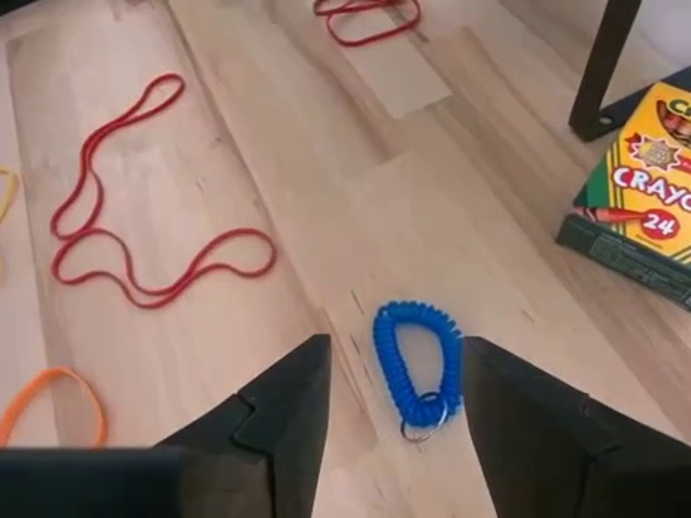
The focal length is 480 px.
Operator: Current distance from fingertips to the crayon box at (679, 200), in millimeters? No need to be exact.
Robot: around 173 millimeters
